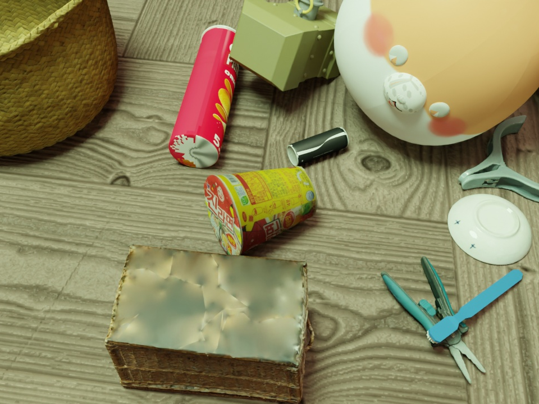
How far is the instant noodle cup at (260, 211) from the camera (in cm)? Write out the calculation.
Opposite edges: (205, 201), (317, 201)
Actual size parallel to the image plane ≈ 13.3 cm
Size in pixels = 317 - 205 = 112 px
Focal length ≈ 520 px
Depth = focal length × actual size / size in pixels = 520 × 13.3 / 112 = 61.8 cm
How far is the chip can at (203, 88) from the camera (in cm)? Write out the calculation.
Opposite edges: (226, 26), (189, 166)
Actual size parallel to the image plane ≈ 20.7 cm
Size in pixels = √((226 - 189)² + (166 - 26)²) = 145 px
Depth = focal length × actual size / size in pixels = 520 × 20.7 / 145 = 74.2 cm
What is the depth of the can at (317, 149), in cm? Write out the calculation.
Opposite edges: (287, 157), (347, 134)
Actual size parallel to the image plane ≈ 8.7 cm
Size in pixels = √((347 - 287)² + (157 - 134)²) = 64 px
Depth = focal length × actual size / size in pixels = 520 × 8.7 / 64 = 70.7 cm
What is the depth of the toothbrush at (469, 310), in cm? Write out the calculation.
Opposite edges: (429, 339), (520, 271)
Actual size parallel to the image plane ≈ 12.7 cm
Size in pixels = √((520 - 429)² + (339 - 271)²) = 114 px
Depth = focal length × actual size / size in pixels = 520 × 12.7 / 114 = 57.9 cm
